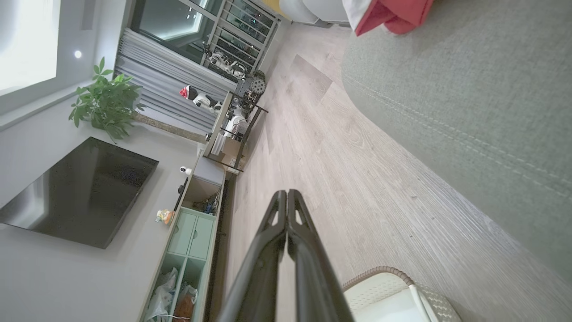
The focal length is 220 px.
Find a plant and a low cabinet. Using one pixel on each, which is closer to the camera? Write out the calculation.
Plant: pixel (107, 103), depth ≈ 269.3 cm
Low cabinet: pixel (191, 232), depth ≈ 181.1 cm
Comparison: 181.1 < 269.3
Closer: low cabinet
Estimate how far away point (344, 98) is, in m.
1.07
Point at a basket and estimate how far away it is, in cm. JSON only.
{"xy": [380, 282], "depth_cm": 41.3}
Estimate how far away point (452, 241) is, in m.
0.46
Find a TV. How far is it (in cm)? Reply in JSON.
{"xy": [81, 192], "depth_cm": 185.1}
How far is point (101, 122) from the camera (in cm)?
264.2
